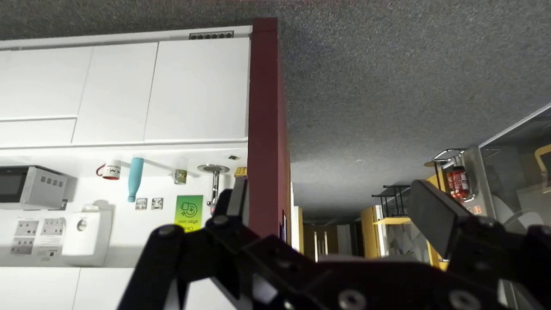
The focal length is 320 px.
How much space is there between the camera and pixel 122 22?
2.010m

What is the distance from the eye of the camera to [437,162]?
4.706 m

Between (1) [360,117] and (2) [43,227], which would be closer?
(2) [43,227]

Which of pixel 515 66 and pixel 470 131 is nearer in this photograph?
pixel 515 66

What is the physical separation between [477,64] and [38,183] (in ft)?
10.674

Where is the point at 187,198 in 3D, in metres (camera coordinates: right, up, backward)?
(-0.662, -0.316, -2.331)

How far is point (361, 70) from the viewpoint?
2.520m

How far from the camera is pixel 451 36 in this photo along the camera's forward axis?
7.014 feet

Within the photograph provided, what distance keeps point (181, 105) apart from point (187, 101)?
0.045 metres

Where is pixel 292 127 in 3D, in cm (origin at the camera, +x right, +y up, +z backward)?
(18.8, 32.7, -350.6)

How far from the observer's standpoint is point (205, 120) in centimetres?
183.7

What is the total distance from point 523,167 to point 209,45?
4208 mm

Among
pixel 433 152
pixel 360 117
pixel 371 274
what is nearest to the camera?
pixel 371 274

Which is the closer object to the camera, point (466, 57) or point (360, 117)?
point (466, 57)

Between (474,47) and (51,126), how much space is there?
2866 mm

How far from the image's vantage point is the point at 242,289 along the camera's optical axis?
0.322 feet

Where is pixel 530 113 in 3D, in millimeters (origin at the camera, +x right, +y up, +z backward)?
(2641, 444, -3234)

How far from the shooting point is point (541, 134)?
371.2cm

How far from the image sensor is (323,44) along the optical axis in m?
2.220

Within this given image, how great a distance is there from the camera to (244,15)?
196.0 cm

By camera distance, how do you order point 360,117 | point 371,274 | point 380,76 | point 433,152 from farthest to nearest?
point 433,152, point 360,117, point 380,76, point 371,274

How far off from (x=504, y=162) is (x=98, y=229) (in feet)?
15.851

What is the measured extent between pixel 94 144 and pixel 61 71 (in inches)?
23.63
